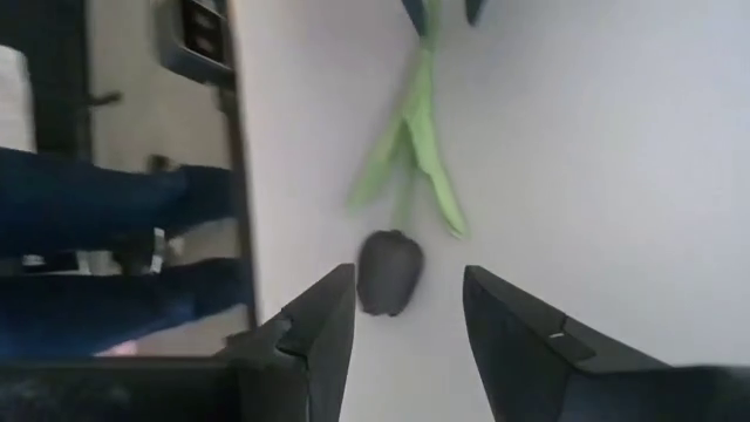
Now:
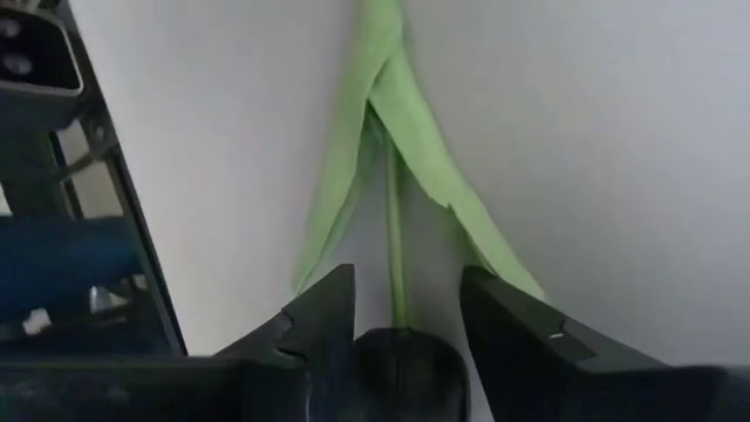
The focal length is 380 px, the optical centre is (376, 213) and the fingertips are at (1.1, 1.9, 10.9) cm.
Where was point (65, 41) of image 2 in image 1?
[222, 32]
